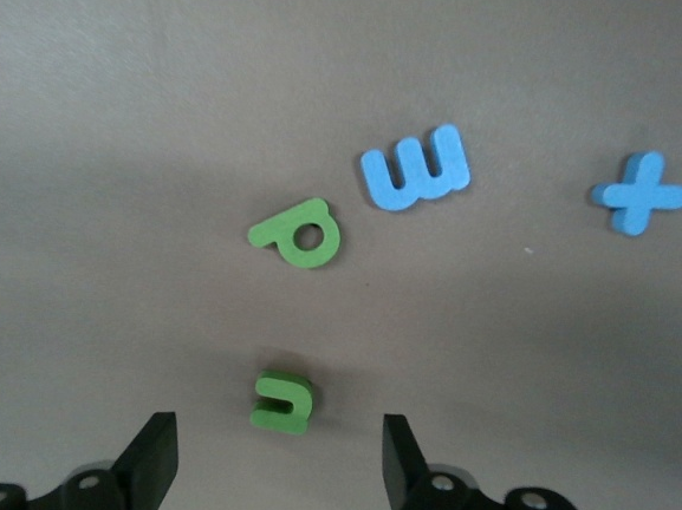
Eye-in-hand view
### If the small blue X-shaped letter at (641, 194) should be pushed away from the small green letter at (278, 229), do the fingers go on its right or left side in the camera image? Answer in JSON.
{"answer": "left"}

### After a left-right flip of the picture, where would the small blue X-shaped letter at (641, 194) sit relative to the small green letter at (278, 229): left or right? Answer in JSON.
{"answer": "left"}

